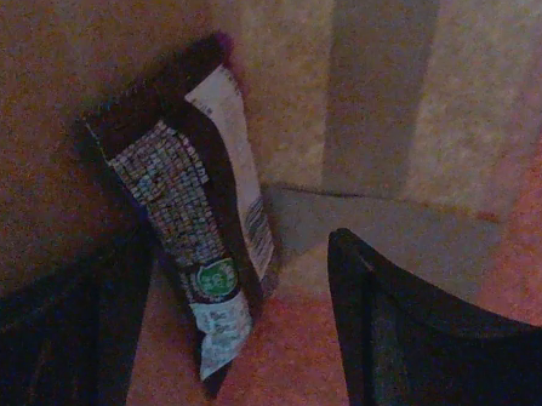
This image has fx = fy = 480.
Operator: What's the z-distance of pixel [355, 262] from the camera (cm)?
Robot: 10.7 centimeters
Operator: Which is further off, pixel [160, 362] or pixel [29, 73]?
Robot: Pixel [160, 362]
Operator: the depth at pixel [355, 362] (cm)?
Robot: 10.7 centimeters
